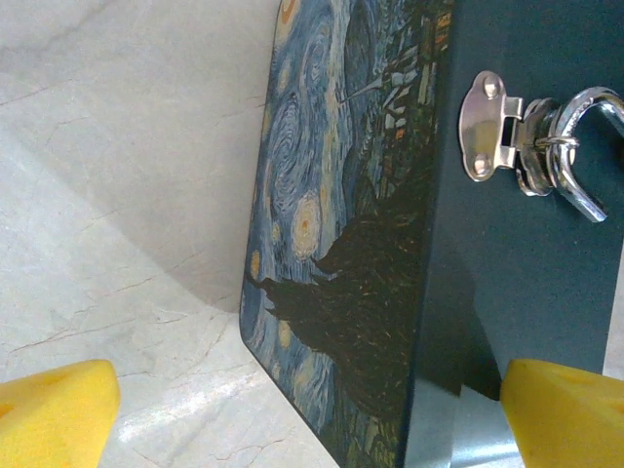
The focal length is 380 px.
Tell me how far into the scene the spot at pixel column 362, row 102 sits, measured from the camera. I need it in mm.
103 mm

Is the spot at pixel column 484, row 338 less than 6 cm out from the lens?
No

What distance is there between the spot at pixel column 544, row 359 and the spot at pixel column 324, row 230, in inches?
2.7 in

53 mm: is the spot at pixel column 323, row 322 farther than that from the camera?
Yes

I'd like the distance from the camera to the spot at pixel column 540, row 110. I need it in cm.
8.5 cm

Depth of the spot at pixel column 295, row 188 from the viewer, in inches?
5.5 in

